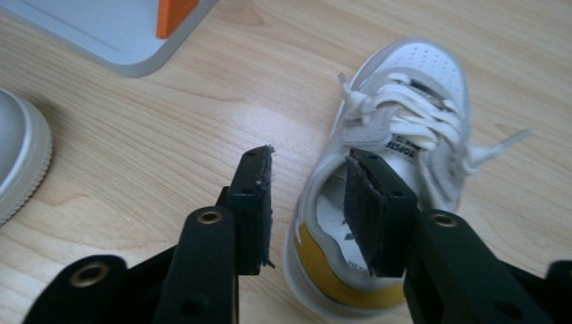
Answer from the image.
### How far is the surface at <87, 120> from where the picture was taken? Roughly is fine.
I'd say 0.18 metres.

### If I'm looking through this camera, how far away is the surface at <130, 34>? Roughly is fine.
Looks like 0.19 metres.

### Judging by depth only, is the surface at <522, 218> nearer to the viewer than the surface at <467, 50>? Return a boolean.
true

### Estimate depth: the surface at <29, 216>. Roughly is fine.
Somewhere near 0.16 metres.

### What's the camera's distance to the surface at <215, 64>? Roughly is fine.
Approximately 0.20 metres.

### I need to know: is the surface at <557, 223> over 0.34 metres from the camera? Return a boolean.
false

